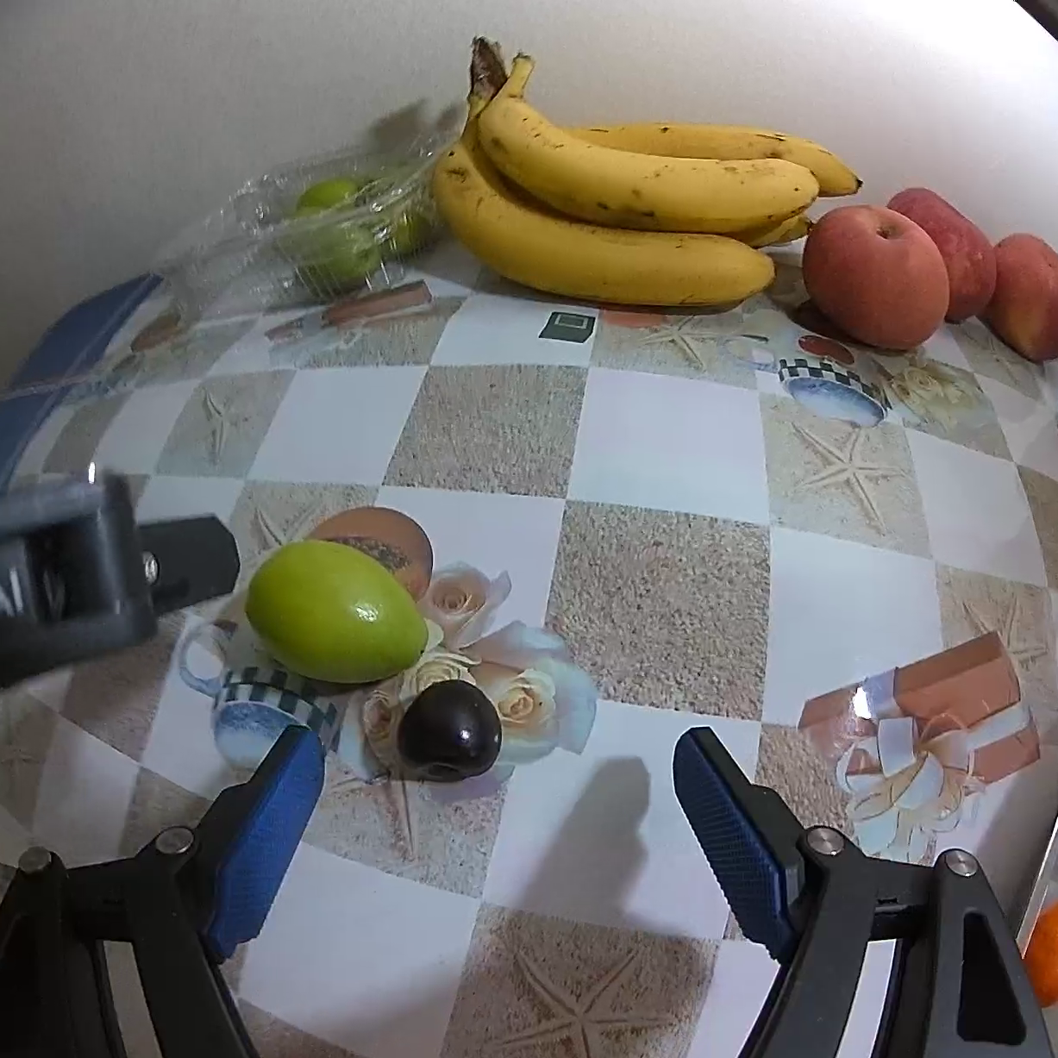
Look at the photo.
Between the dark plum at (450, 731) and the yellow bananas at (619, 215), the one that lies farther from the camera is the yellow bananas.
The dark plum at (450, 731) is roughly 2.7 cm across.
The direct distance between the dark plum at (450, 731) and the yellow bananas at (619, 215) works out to 21.0 cm.
